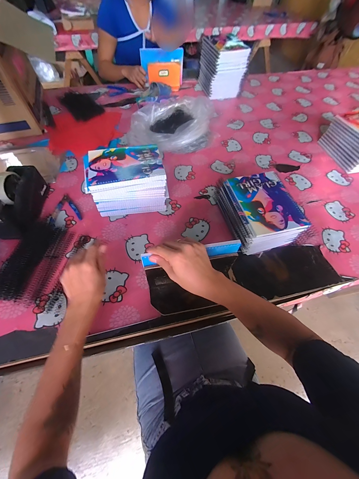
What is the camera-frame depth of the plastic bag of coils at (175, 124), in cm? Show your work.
Opposite edges: (126, 134), (209, 134)
True size across the view ≈ 32.1 cm
Size in the image = 209 - 126 = 83 px
Focal length ≈ 200 px
Distance from the camera = focal length × true size / size in the image = 200 × 32.1 / 83 = 77.3 cm
